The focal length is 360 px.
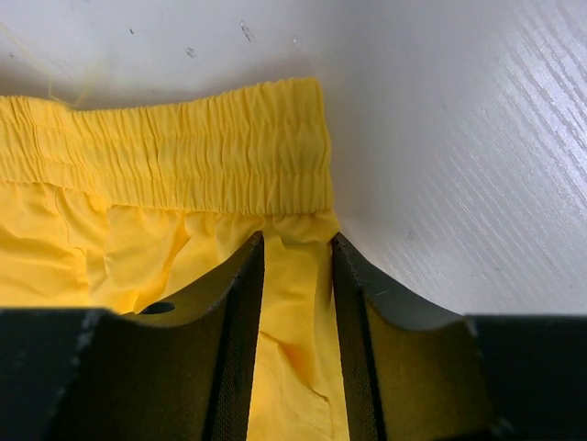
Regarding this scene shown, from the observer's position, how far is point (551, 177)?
0.446 feet

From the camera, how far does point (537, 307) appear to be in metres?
0.154

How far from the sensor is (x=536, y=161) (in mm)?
136

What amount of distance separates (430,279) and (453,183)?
0.048 metres

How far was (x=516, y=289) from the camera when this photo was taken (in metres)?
0.155

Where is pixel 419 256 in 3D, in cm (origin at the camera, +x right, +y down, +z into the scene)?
(6.3, 1.3, 16.7)

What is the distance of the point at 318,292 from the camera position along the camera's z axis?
0.518 ft

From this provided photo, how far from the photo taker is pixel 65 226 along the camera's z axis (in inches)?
8.04

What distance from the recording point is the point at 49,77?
0.678ft

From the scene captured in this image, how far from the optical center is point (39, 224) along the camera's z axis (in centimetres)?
20.5

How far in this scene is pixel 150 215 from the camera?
0.595 ft

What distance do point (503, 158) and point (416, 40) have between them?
5.9 cm

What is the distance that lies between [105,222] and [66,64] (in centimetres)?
9.3

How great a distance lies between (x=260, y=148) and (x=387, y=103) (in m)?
0.057

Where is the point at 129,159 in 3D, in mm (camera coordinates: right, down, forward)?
(-76, -34, 173)

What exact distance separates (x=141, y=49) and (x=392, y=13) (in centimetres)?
12.5

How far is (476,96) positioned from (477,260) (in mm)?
71

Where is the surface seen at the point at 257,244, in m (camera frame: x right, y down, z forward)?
(-0.012, 0.006, 0.140)
